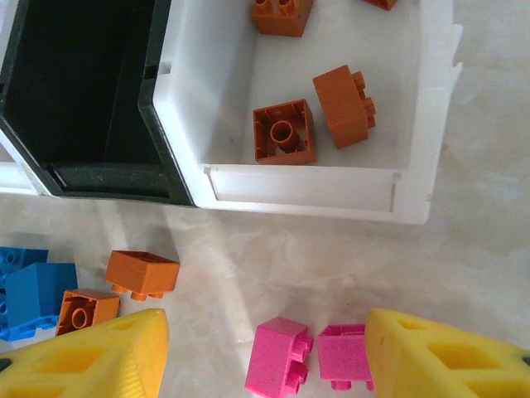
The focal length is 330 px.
To place the blue brick at [36, 288] at the pink lego at [277, 375], the robot would have to move it horizontally to the right in the image.
The vertical direction in the picture that takes the pink lego at [277, 375] to the orange lego at [142, 273] is up.
Direction to move the gripper sideways, toward the orange lego at [142, 273]: left.
In this shot, the vertical image direction of the blue brick at [36, 288] with respect to the pink lego at [277, 375] is up.
